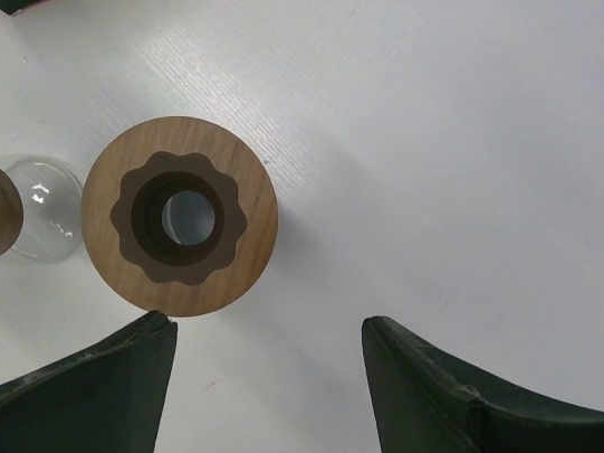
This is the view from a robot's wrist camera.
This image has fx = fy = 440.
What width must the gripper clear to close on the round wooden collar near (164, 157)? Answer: 9.7 centimeters
